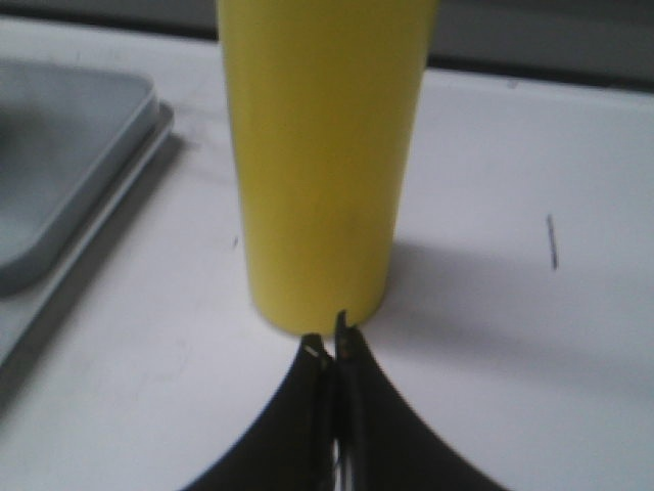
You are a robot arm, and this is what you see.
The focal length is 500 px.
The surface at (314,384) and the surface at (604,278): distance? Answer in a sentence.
The direct distance between the surface at (314,384) and the surface at (604,278) works out to 7.9 inches.
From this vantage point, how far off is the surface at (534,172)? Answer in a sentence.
The distance from the camera to the surface at (534,172) is 11.7 inches.
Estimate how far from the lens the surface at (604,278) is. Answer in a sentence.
The distance between the lens and the surface at (604,278) is 9.4 inches.
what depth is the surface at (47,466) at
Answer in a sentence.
The distance from the camera to the surface at (47,466) comes out to 6.6 inches.
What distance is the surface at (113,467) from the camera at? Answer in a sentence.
The surface at (113,467) has a depth from the camera of 6.6 inches.
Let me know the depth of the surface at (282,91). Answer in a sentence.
The surface at (282,91) sits 5.3 inches from the camera.
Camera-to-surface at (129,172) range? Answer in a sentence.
The surface at (129,172) lies at roughly 9.8 inches from the camera.
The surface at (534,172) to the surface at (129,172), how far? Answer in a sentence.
From the surface at (534,172) to the surface at (129,172) it is 8.9 inches.
